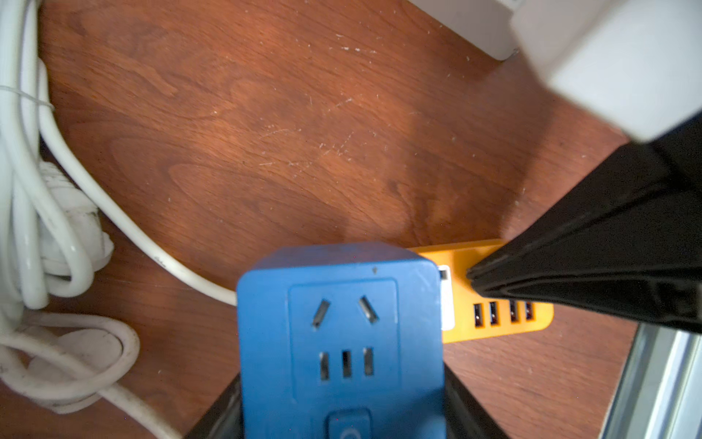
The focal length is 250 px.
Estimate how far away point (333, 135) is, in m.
0.165
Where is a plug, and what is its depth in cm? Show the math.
Location: (340, 311)
Opposite edges: (239, 347), (441, 339)
Span in pixels = √((441 - 239)² + (347 - 339)²) = 202 px
Real span ≈ 5.8 cm
Distance from the camera = focal length × real span / span in pixels = 250 × 5.8 / 202 = 7.2 cm
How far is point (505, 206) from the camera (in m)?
0.174
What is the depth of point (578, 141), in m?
0.179
